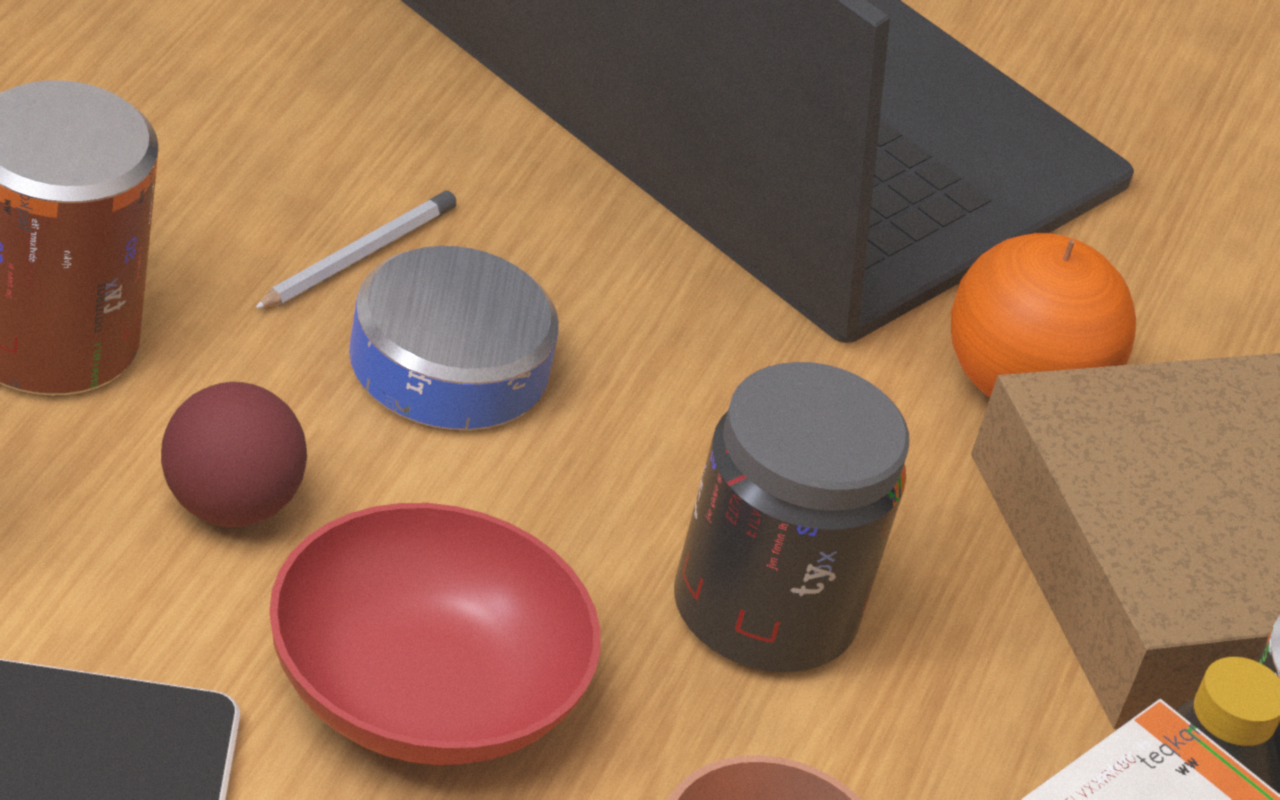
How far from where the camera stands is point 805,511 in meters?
1.184

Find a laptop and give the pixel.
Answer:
(802,135)

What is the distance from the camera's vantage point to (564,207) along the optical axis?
56.47 inches

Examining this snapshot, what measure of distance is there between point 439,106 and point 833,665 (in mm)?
368

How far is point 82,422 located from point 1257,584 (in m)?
0.475

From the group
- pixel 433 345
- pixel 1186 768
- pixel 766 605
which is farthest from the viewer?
pixel 433 345

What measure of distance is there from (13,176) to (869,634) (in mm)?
381

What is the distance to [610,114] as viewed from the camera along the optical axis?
56.50 inches

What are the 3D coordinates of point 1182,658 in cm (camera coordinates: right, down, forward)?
(21.1, 10.1, 123.4)

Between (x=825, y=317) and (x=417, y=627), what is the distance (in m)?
0.269

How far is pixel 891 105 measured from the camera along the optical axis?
1517 millimetres

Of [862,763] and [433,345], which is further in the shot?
[433,345]

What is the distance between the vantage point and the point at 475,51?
4.918 feet

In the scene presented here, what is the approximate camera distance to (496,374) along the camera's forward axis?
1294 millimetres

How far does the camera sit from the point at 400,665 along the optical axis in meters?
1.206

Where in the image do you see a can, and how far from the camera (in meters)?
(453,338), 1.302 meters

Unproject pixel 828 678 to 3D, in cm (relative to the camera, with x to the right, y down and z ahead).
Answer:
(7.4, 11.0, 124.7)

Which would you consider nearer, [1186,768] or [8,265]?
[1186,768]

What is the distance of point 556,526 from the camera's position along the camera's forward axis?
4.208 feet
